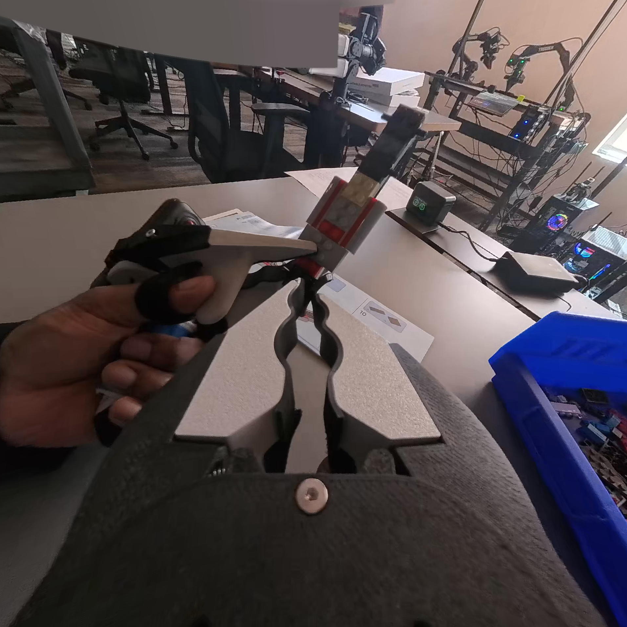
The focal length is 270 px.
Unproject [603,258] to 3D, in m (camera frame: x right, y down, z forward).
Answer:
(1.744, -0.331, 1.597)

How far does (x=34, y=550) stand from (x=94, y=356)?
12.1 centimetres

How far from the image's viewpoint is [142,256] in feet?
0.56

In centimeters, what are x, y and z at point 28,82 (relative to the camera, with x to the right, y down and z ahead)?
(-284.1, -230.1, 264.2)

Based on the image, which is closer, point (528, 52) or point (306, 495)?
point (306, 495)

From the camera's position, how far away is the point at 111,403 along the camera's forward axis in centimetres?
14.8

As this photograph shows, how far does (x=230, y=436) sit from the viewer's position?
6.4 centimetres

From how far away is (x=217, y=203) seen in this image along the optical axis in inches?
17.45

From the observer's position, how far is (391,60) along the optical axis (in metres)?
3.59

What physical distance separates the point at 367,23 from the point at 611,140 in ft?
10.23

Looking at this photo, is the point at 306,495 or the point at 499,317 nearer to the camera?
the point at 306,495

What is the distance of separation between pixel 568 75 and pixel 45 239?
303.9cm

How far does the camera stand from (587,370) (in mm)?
294

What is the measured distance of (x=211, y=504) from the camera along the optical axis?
0.05 meters

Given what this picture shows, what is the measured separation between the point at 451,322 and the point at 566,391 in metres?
0.14

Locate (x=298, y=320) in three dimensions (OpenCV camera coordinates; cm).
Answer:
(-1.7, 0.8, 30.8)

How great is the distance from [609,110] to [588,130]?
0.567ft

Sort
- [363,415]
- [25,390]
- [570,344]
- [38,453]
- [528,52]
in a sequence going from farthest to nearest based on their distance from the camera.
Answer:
[528,52] → [570,344] → [38,453] → [25,390] → [363,415]

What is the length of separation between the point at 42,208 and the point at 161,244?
0.34m

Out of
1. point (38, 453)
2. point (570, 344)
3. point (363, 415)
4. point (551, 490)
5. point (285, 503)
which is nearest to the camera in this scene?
point (285, 503)

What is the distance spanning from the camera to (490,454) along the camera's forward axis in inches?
2.46

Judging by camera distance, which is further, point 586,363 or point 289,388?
point 586,363

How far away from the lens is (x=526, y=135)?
6.397 feet
